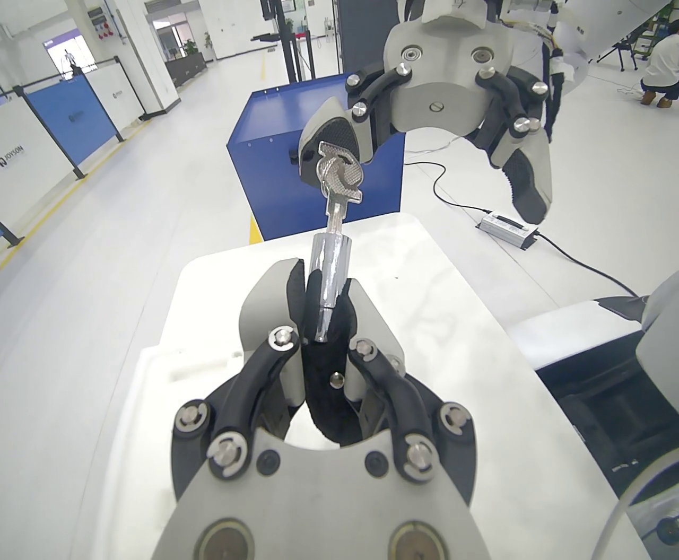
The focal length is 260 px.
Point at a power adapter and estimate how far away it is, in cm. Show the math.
Position in the image: (503, 228)
Edge pixels: (481, 221), (534, 239)
Size in the image = √((534 - 481)² + (239 - 221)²) = 56 px
Physical size ≈ 28.6 cm
Distance = focal length · physical size / size in the image = 260 · 28.6 / 56 = 132.8 cm
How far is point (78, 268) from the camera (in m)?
1.78
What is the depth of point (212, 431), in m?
0.07
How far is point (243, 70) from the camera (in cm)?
569.3
